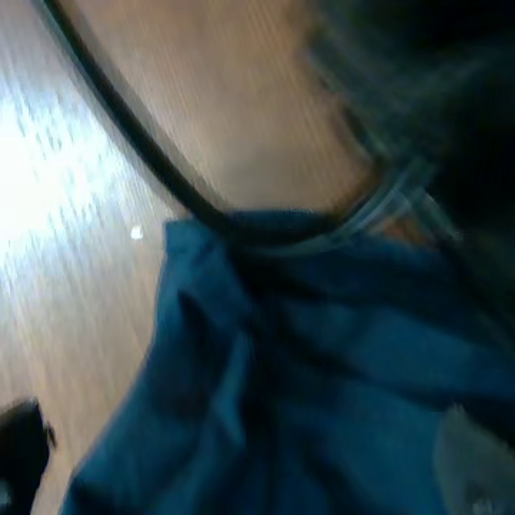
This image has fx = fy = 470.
Q: Should you shift left or right to be lined up with the dark blue garment at pixel (321,351)?
A: Right
Q: How much farther forward along the approach axis is the dark blue garment at pixel (321,351) than the fingertips? Measure in meters.
A: About 0.073 meters
